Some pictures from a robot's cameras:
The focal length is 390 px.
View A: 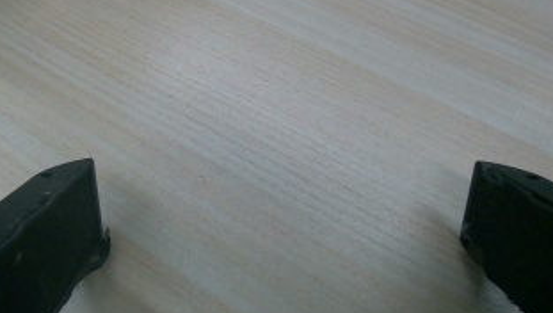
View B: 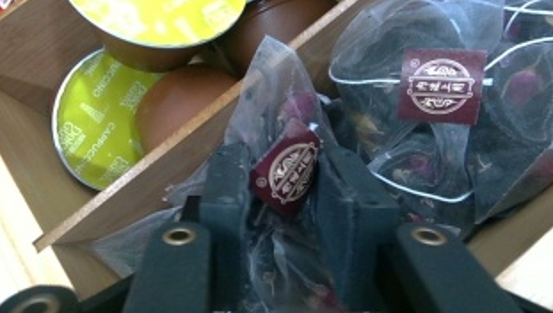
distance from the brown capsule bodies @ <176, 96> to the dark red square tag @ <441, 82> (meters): 0.08
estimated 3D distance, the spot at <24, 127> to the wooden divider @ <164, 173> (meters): 0.06
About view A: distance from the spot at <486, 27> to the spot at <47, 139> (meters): 0.15
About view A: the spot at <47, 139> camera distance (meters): 0.11
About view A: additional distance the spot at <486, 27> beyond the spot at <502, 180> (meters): 0.06
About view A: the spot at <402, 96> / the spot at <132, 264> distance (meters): 0.09
